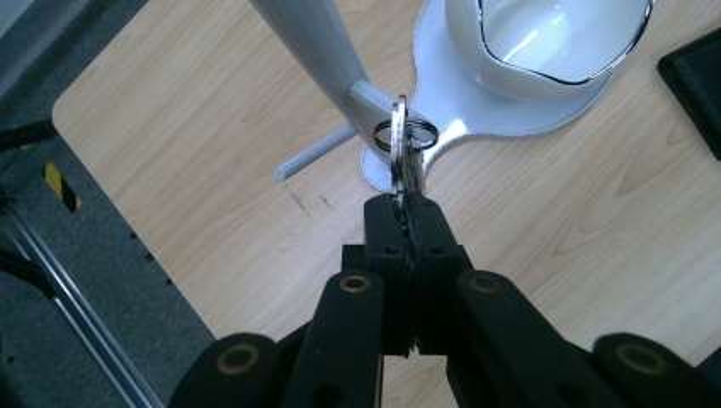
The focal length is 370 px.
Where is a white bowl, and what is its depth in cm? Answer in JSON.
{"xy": [539, 46], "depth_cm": 30.7}
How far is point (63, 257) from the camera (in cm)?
111.8
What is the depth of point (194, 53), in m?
0.380
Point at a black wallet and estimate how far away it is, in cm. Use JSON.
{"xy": [689, 68], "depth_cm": 28.4}
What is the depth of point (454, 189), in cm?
32.3
